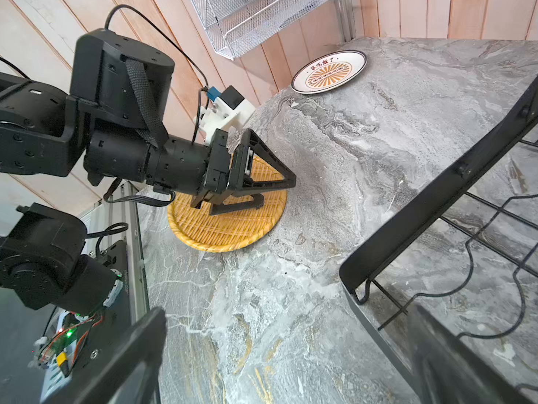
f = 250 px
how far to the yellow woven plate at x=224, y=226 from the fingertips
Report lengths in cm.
27.7
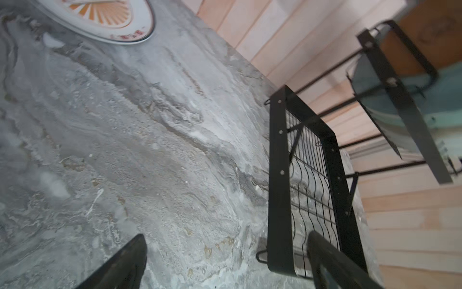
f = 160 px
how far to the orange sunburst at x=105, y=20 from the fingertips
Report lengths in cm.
35.6
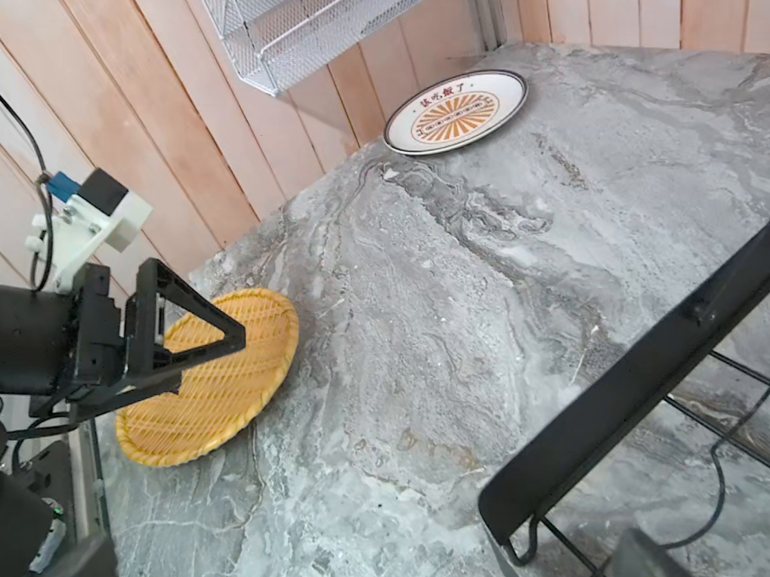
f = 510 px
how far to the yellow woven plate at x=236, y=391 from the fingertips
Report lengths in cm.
35.0
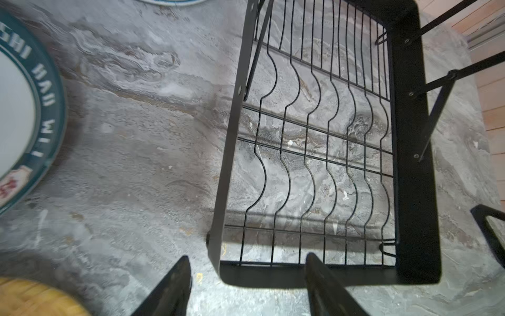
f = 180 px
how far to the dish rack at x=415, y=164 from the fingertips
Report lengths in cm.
30.4
